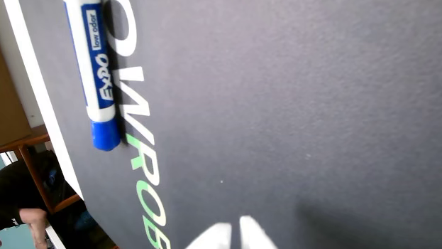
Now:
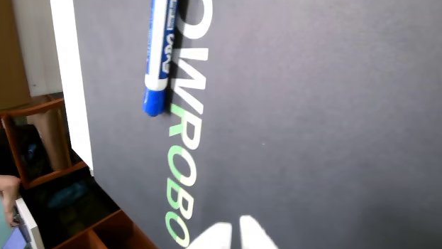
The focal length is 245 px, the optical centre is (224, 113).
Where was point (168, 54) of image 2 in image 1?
[104, 78]
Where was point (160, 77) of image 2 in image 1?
[101, 106]
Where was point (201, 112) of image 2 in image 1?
[153, 143]
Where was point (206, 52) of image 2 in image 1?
[141, 71]
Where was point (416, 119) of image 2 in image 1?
[410, 151]
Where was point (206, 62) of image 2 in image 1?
[144, 84]
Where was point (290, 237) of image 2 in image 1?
out of view
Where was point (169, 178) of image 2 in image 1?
[144, 216]
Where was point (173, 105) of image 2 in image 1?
[128, 135]
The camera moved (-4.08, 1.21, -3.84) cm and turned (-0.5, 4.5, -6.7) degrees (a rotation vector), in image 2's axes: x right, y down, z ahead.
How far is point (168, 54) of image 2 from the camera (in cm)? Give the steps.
Same point in image 1: (104, 78)
Lens distortion: small
With the camera's turn undone = (104, 78) rotated by (0.5, -4.5, 6.7) degrees = (84, 59)
Disparity in x = 84 − 168 = -84 px
Pixels from centre = 84 − 224 = -140 px
Depth = (focal length × move right − pixels from centre × move ahead) ÷ disparity = (245 × (-4.08) − (-140) × (-3.84)) ÷ (-84) = (-999.6 − 537.6) ÷ (-84) = -1537.2 ÷ (-84) = 18.3 cm
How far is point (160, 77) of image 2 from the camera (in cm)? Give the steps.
Same point in image 1: (101, 106)
Lens distortion: small
With the camera's turn undone = (101, 106) rotated by (0.5, -4.5, 6.7) degrees = (78, 87)
Disparity in x = 78 − 160 = -82 px
Pixels from centre = 78 − 224 = -146 px
Depth = (focal length × move right − pixels from centre × move ahead) ÷ disparity = (245 × (-4.08) − (-146) × (-3.84)) ÷ (-82) = (-999.6 − 560.64) ÷ (-82) = -1560.24 ÷ (-82) = 19.0 cm
